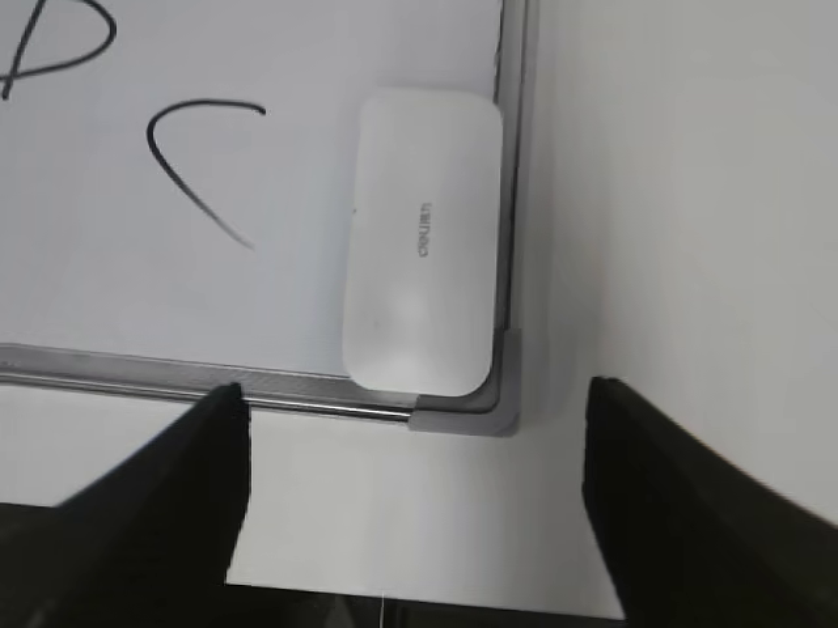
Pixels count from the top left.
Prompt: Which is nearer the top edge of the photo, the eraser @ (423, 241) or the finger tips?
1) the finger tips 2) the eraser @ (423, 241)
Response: 2

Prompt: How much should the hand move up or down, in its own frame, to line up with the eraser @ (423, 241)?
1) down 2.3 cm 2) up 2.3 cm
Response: 1

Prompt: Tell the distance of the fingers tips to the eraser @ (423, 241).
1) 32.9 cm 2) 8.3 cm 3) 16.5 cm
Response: 3

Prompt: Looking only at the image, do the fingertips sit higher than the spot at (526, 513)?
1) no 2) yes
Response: 2

